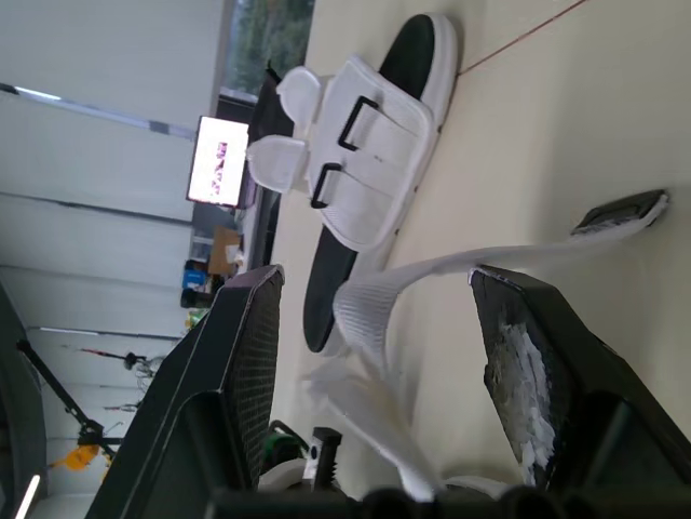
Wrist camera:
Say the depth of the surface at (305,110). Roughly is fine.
Looks like 13 in.
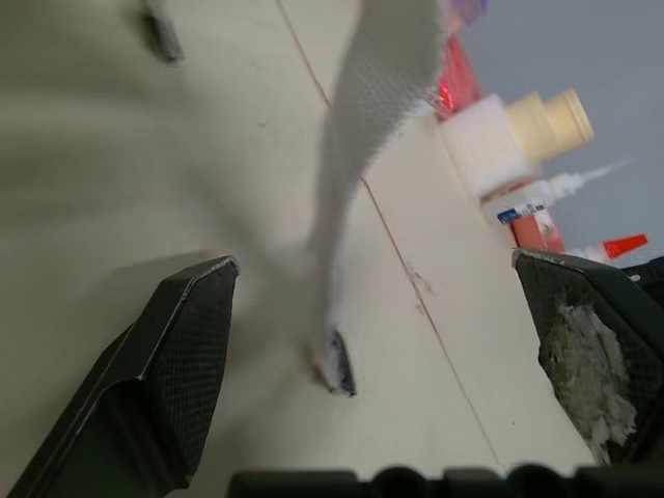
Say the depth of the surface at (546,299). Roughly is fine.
Looks like 3 in.
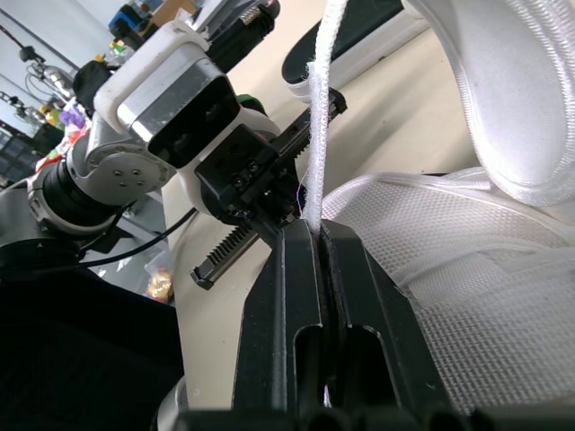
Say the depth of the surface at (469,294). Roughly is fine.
Looks like 4 in.
